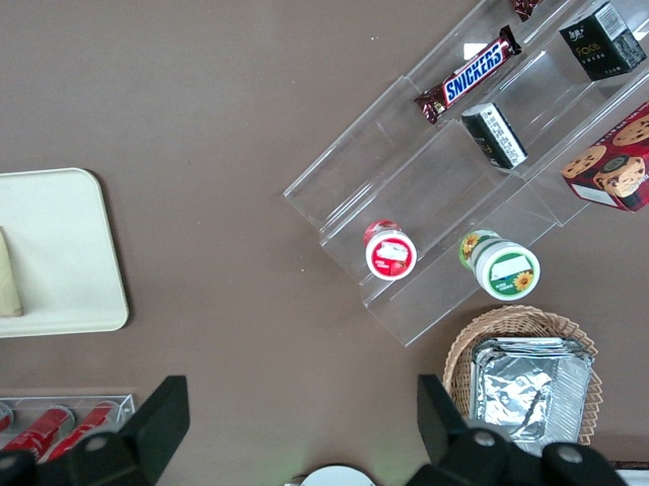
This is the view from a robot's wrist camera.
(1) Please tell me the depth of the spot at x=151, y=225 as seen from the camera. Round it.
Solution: 60 centimeters
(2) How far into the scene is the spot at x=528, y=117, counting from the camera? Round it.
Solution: 54 centimeters
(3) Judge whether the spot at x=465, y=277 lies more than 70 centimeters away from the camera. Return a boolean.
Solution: false
